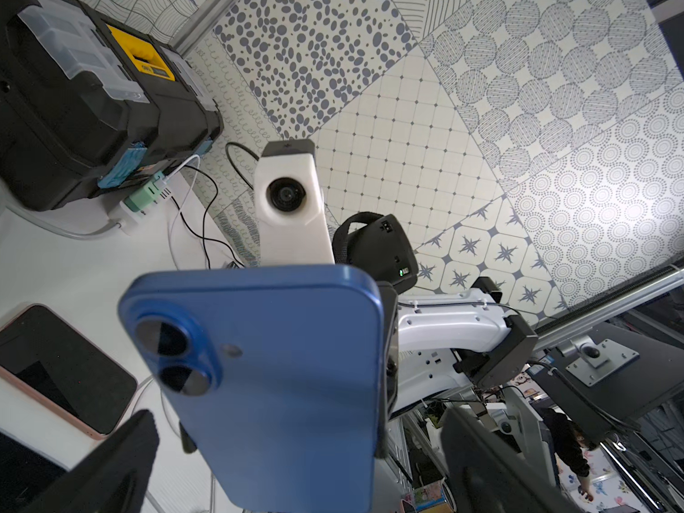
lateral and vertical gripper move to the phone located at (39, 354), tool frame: Left by 26.9 cm, down by 14.2 cm.
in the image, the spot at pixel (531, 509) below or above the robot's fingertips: Below.
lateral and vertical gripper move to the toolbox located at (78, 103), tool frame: Left by 24.5 cm, up by 7.4 cm.
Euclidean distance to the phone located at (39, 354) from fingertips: 35.0 cm.
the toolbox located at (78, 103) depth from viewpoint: 33.6 cm.
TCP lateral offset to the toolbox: Left by 24.5 cm.
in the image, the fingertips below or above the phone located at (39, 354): Below.
